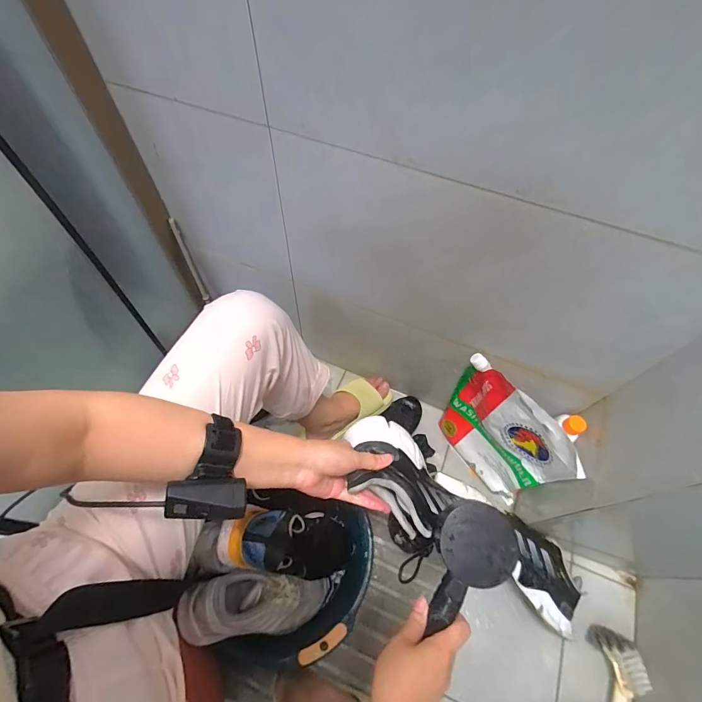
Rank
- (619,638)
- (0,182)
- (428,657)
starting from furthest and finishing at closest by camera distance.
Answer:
(619,638)
(0,182)
(428,657)

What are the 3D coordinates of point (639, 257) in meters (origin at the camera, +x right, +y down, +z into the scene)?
(0.327, -0.106, 0.418)

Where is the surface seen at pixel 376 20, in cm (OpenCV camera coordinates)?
(2.1, -26.9, 30.0)

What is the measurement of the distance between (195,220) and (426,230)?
0.463m

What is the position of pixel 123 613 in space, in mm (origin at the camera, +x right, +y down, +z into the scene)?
(-204, 236, 331)

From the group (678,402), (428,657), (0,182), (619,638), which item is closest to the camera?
(428,657)

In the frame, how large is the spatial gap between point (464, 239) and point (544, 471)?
0.474 meters

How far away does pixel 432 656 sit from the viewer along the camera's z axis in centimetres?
35.6

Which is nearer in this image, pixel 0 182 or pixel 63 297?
pixel 0 182

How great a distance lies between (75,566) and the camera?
359 millimetres

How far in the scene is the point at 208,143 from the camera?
56.0cm

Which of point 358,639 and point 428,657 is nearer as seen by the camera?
point 428,657

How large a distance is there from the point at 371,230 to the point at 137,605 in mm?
536

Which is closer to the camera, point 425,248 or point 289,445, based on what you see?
point 289,445

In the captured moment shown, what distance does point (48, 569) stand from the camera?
345mm

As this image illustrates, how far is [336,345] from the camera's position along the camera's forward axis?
899mm

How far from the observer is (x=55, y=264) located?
2.052 feet

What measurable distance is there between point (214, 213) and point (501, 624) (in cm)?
95.6

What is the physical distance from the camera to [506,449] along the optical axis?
753 millimetres

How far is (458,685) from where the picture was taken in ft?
2.206

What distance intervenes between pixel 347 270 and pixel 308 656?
2.075ft

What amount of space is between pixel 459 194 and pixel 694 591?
77.0cm

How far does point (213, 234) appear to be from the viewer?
728mm
